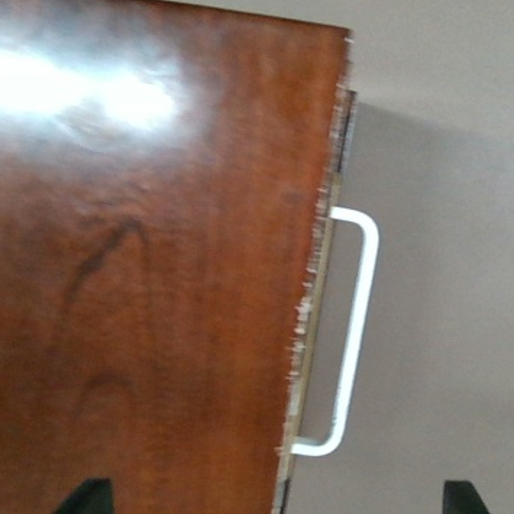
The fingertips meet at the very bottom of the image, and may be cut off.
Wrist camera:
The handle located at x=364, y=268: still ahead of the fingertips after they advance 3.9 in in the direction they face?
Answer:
Yep.
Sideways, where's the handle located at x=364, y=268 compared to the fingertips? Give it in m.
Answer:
Approximately 0.043 m right.
